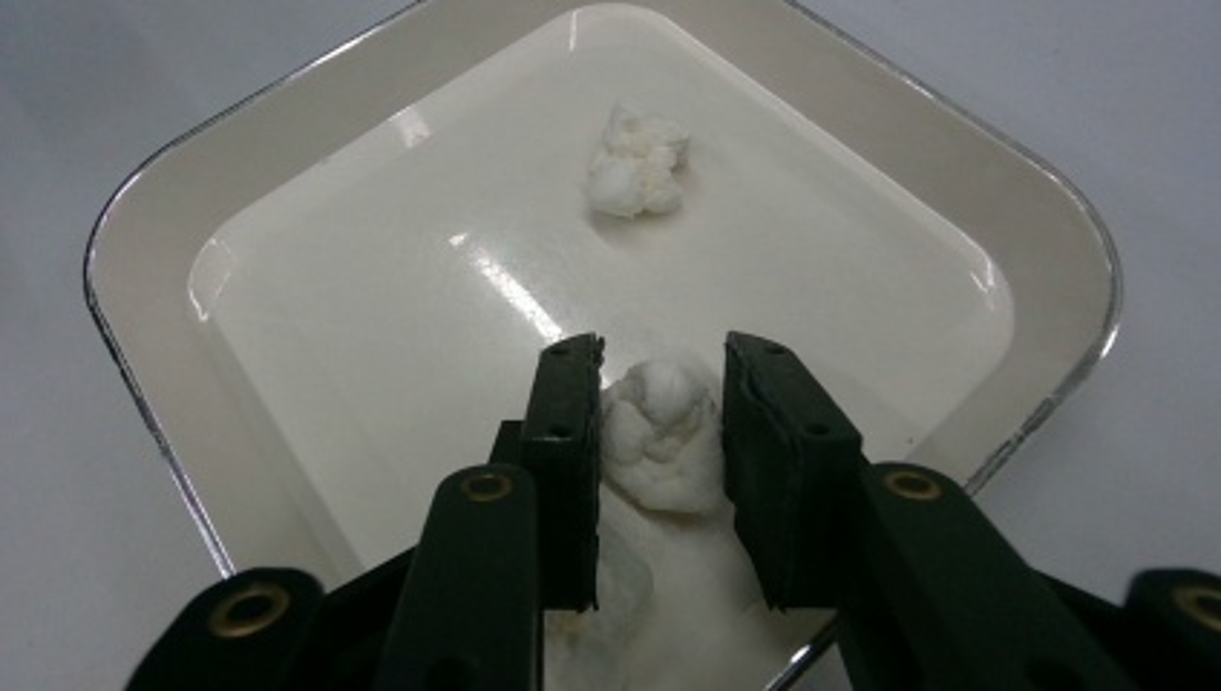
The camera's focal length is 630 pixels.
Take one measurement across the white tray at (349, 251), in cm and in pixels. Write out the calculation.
Real size ~ 17.5 cm
Edge pixels: (106, 334), (1069, 188)
Size in pixels = sqrt((1069 - 106)**2 + (334 - 188)**2) = 974 px
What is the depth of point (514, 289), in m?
0.129
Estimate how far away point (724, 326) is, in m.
0.121
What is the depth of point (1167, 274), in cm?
12.2
